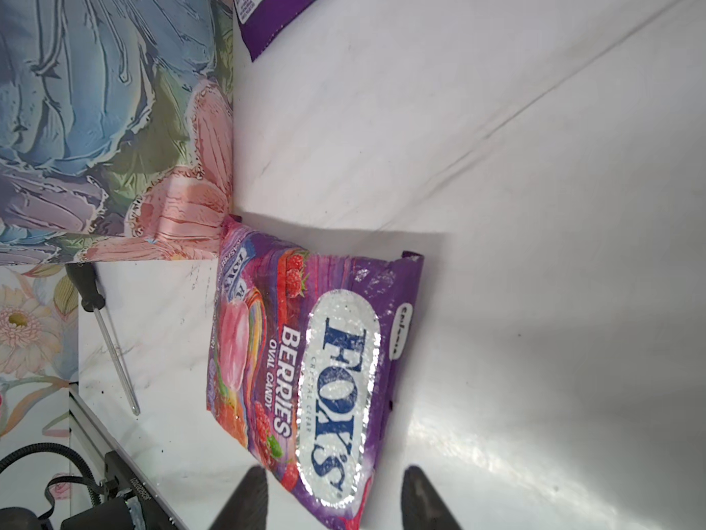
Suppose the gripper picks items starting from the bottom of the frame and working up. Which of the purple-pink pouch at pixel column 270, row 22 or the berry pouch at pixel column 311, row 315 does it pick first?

the berry pouch

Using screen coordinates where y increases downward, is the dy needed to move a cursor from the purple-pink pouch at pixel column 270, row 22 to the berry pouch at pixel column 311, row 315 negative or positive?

positive

